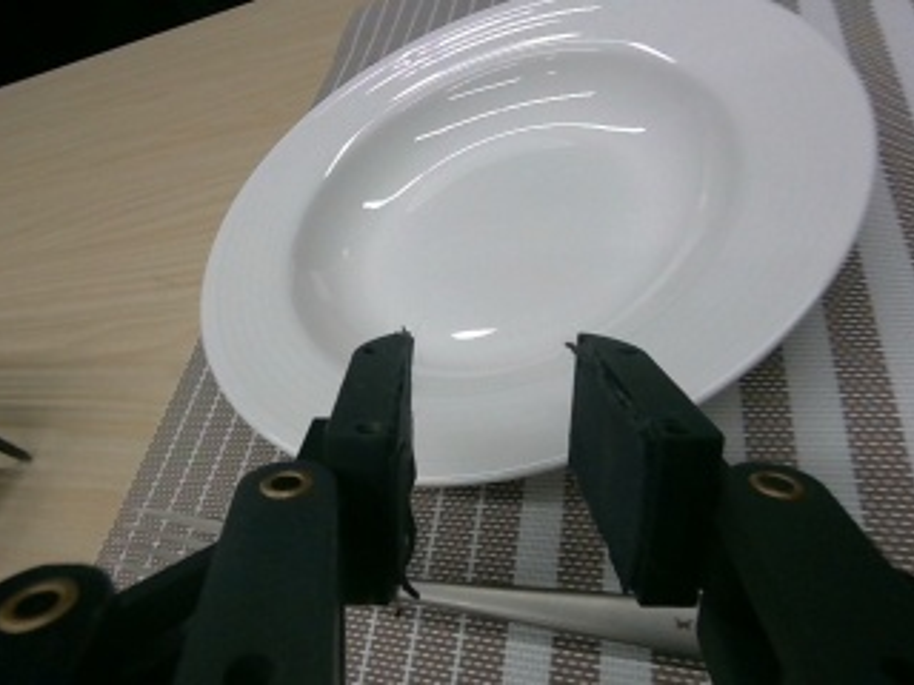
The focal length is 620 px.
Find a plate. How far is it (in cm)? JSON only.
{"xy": [589, 166], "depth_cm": 22.6}
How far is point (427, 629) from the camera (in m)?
0.159
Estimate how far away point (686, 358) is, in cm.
14.1
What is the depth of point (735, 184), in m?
0.173
